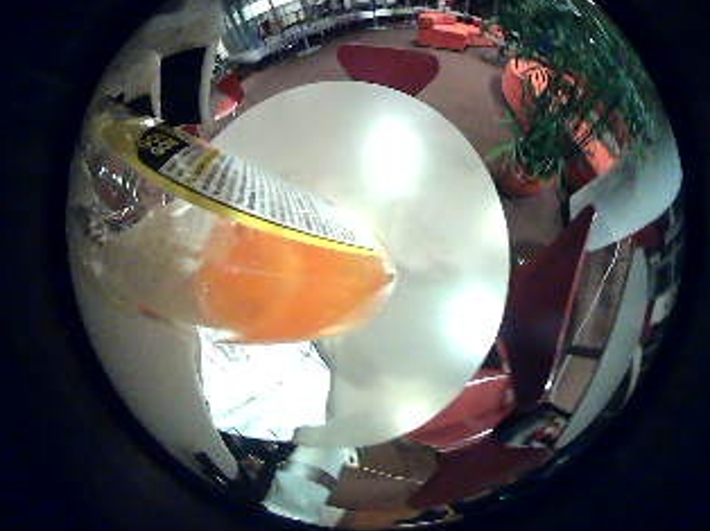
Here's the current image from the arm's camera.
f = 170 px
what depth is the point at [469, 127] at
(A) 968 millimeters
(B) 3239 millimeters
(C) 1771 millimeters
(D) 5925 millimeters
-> A
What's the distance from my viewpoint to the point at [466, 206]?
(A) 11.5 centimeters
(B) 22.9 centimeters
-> B
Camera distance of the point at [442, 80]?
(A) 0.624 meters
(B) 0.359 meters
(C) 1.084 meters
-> C
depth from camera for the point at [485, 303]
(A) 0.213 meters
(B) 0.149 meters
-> A
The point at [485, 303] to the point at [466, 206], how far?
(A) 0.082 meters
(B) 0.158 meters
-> B
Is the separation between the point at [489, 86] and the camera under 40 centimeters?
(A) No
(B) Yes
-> A
